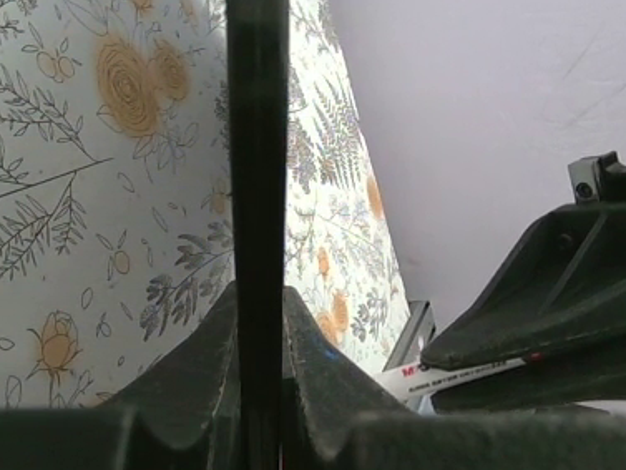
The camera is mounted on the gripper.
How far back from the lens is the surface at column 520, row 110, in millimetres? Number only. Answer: 621
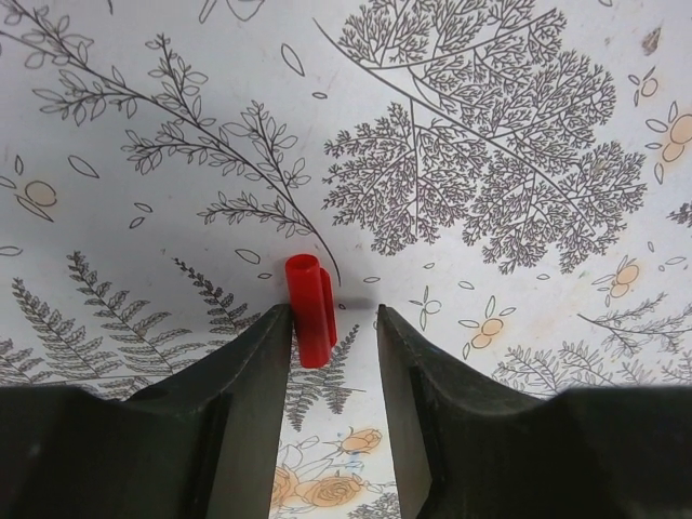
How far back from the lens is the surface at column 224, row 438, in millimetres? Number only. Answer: 64
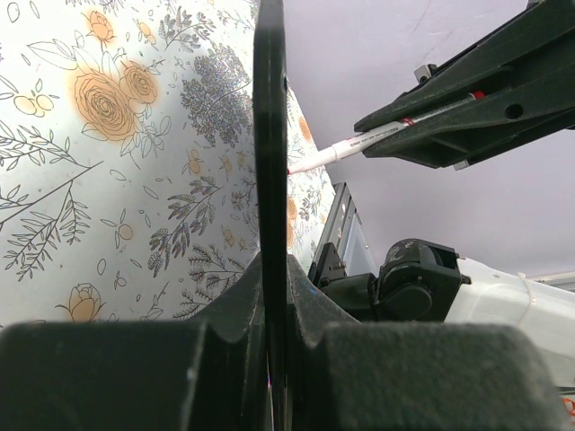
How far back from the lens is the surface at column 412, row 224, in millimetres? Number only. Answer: 674
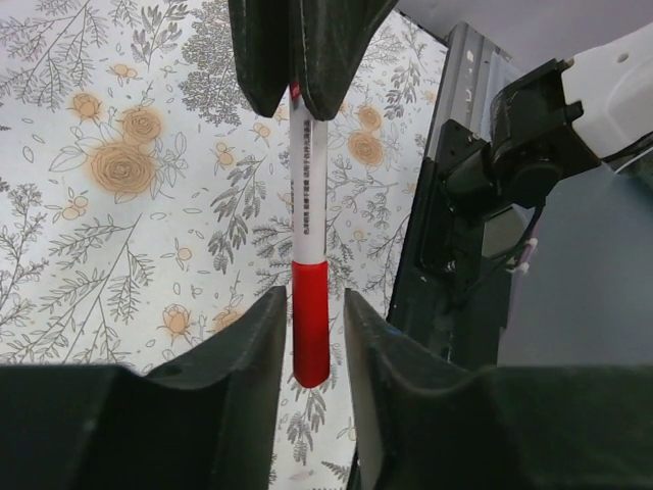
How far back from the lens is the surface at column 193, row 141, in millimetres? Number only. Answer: 319
